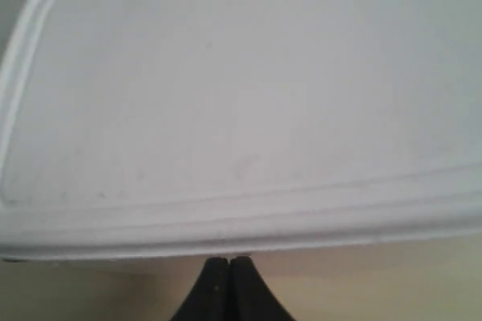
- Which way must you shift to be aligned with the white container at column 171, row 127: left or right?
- My answer: left.
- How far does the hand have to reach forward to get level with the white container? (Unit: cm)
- Looks like 3.6 cm.
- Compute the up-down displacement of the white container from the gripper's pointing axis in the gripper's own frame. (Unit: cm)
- Offset is 4.1 cm up.
